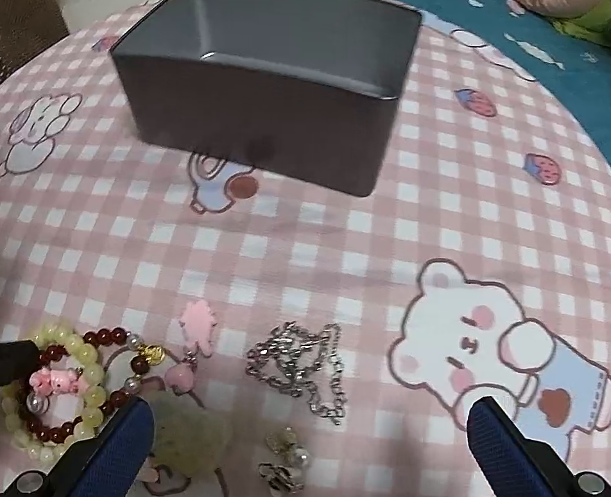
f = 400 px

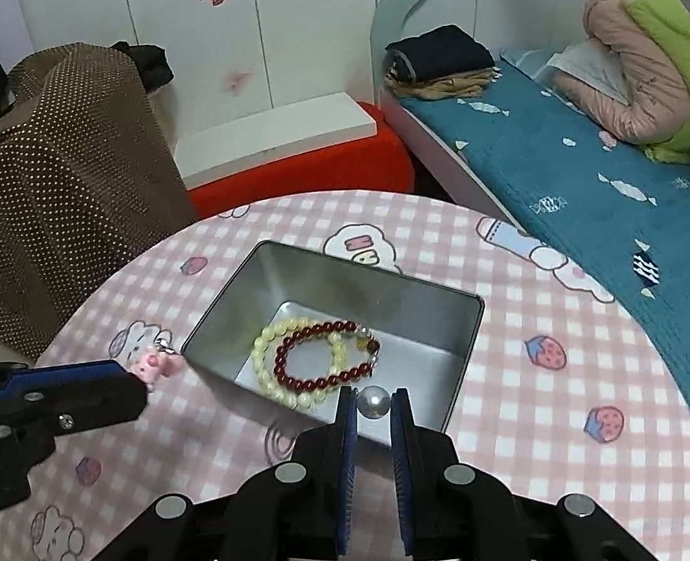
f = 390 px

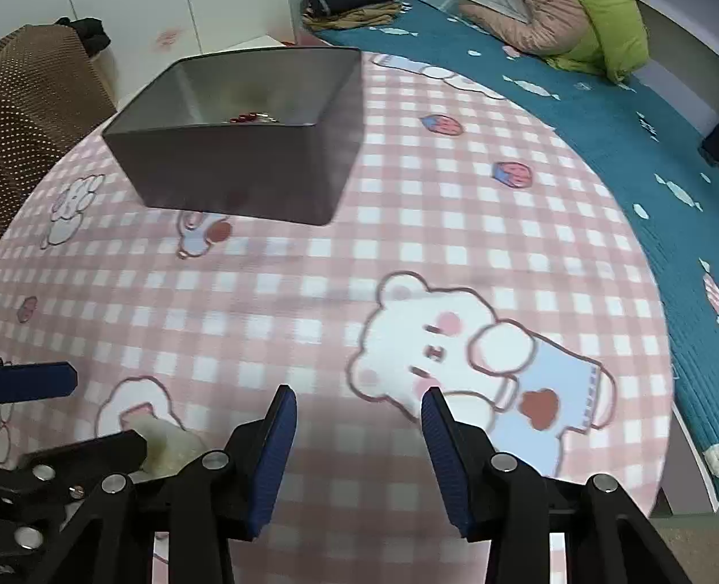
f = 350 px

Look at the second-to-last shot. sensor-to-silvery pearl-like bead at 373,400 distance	11.9 centimetres
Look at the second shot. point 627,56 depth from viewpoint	80.2 centimetres
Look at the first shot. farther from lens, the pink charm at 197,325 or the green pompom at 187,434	the pink charm
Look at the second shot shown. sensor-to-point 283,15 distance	104.6 centimetres
